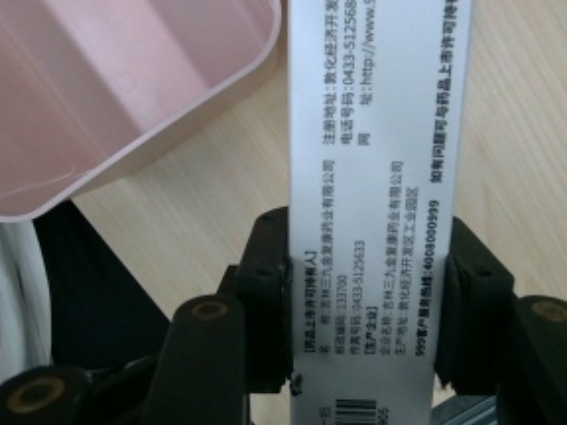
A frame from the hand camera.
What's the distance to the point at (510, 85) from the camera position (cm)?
Approx. 29.5cm.
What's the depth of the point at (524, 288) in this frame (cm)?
Approx. 32.6cm.
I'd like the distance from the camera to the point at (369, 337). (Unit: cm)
Approx. 7.2cm.
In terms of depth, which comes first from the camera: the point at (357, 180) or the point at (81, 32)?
The point at (357, 180).
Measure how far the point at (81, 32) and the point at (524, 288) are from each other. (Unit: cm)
Approx. 37.3cm.
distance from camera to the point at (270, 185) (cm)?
Approx. 31.3cm.
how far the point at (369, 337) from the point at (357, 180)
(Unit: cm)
Approx. 2.8cm.
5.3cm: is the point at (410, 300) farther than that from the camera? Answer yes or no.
Yes.
